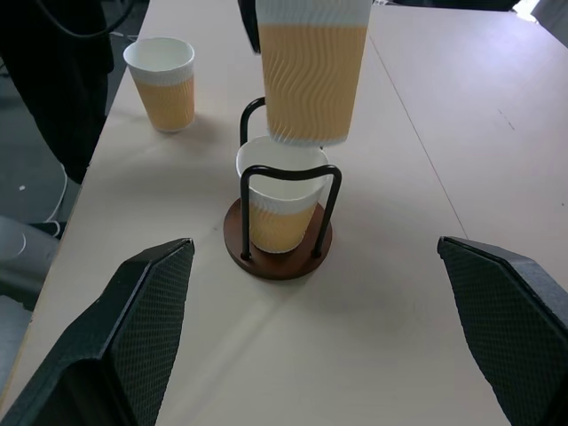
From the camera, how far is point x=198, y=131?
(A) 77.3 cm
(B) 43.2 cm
B
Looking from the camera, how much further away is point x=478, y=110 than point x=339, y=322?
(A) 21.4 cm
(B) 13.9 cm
A
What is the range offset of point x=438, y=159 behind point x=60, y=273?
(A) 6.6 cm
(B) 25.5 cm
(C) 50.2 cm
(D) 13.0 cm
D
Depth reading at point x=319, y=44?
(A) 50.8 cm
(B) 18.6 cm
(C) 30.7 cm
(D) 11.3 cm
B
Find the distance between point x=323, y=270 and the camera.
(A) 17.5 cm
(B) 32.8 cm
B
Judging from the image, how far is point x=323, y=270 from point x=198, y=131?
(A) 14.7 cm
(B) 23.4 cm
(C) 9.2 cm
B
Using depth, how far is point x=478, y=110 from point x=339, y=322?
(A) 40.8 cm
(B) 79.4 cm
A
